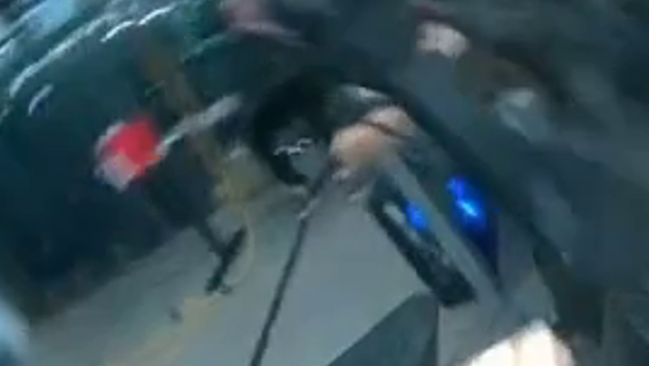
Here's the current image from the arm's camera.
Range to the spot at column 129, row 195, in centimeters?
about 513 cm
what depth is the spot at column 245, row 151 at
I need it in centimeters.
about 503 cm
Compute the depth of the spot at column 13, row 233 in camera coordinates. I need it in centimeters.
about 522 cm
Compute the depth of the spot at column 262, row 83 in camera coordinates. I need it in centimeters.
about 486 cm
